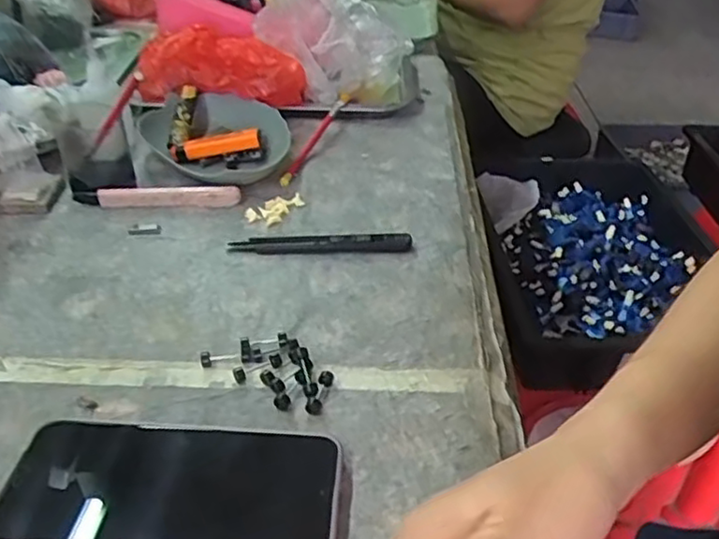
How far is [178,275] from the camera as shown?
0.496 m

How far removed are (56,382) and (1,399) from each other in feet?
0.100

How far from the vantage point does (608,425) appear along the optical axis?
0.256m

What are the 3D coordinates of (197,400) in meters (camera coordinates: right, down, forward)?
(-0.094, 0.076, 0.397)

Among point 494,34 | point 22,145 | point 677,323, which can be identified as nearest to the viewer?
point 677,323

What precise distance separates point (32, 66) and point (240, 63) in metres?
0.231

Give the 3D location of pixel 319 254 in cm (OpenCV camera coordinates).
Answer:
(-3.0, -1.2, 51.3)

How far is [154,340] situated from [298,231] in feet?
0.498

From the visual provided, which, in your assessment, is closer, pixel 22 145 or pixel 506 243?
pixel 22 145

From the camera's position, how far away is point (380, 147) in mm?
655

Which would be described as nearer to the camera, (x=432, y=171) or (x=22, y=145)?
(x=22, y=145)

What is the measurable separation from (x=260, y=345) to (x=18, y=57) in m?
0.490

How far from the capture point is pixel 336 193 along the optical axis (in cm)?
58.8

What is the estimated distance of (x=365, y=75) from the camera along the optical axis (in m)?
0.698

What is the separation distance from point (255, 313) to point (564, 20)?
87.1 centimetres

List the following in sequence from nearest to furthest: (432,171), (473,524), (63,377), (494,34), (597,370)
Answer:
1. (473,524)
2. (63,377)
3. (432,171)
4. (597,370)
5. (494,34)

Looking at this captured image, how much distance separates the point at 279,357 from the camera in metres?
0.419

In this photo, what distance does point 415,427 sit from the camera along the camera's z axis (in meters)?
0.382

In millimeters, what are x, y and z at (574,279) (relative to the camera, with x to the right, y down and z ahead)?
(273, 12, 865)

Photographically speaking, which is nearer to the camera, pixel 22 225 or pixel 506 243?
pixel 22 225

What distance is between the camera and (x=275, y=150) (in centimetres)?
63.4

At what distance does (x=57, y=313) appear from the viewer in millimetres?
464

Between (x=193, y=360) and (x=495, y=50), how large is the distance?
2.899 ft
